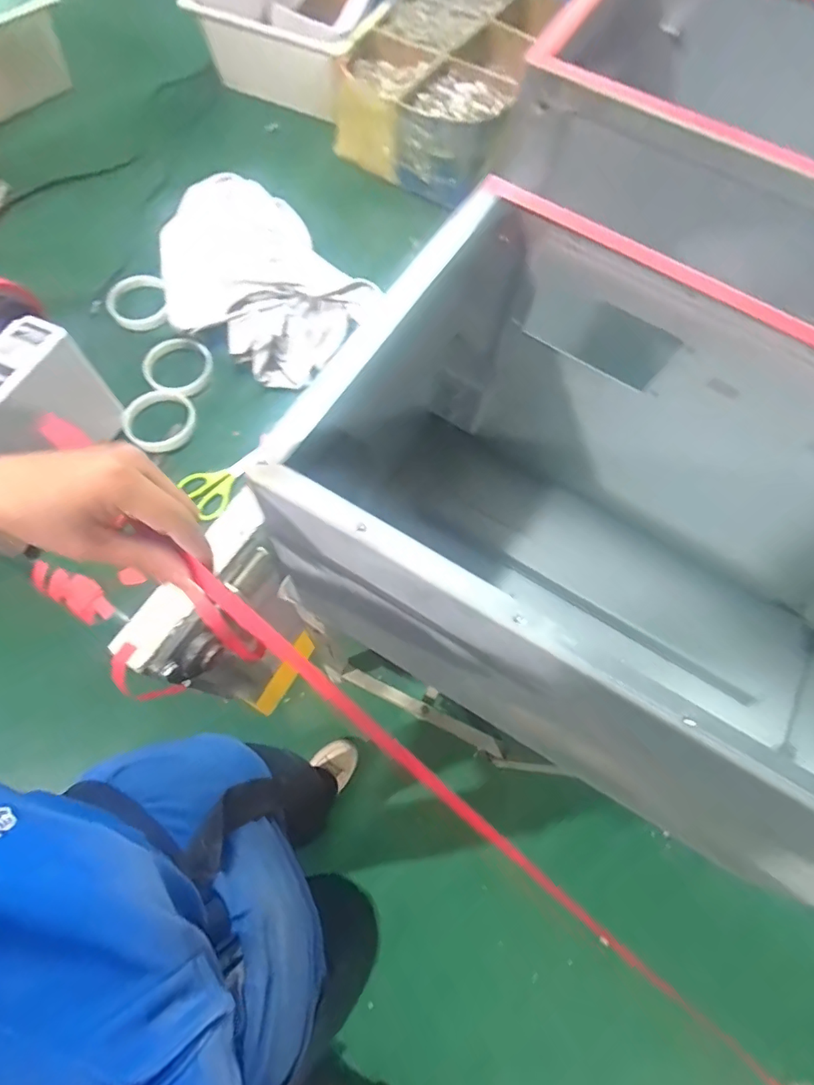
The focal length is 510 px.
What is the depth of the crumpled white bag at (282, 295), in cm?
72.4
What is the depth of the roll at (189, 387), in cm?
67.6
